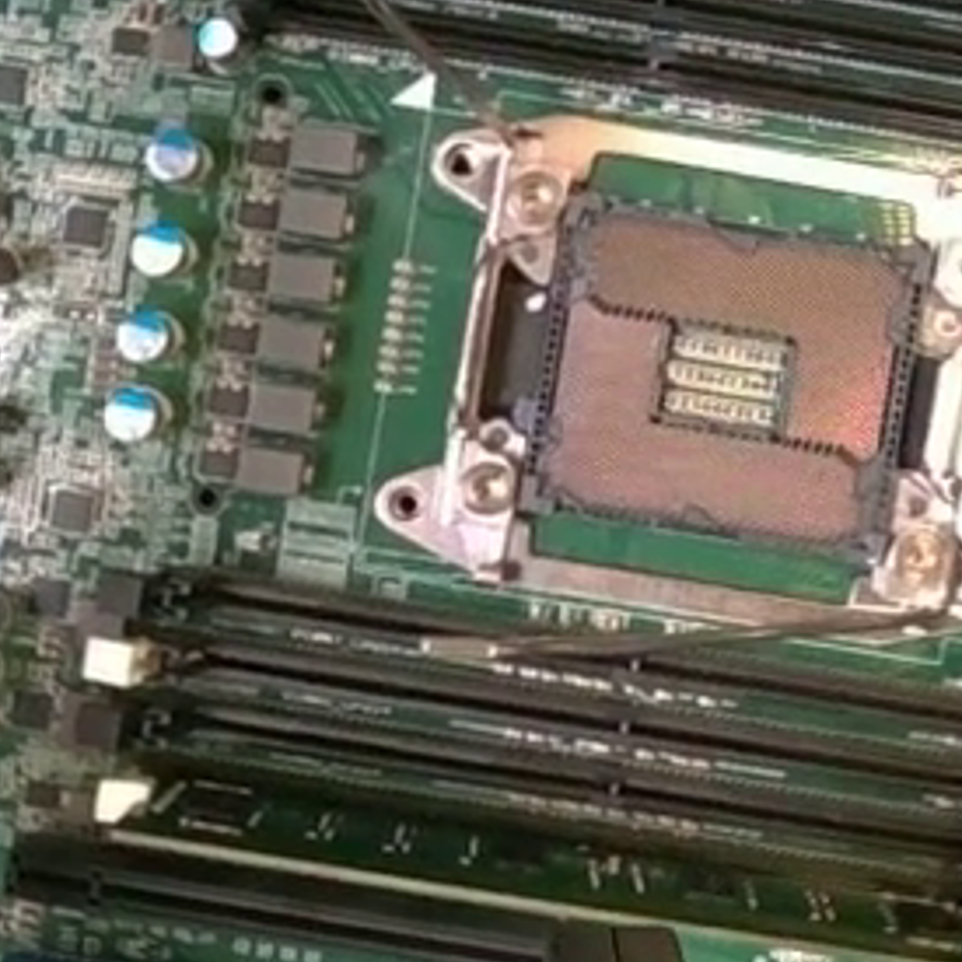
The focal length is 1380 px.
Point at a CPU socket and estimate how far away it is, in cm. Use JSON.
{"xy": [704, 369], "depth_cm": 22.3}
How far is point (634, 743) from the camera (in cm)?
22.2
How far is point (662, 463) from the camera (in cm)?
22.2
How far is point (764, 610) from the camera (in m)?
0.223
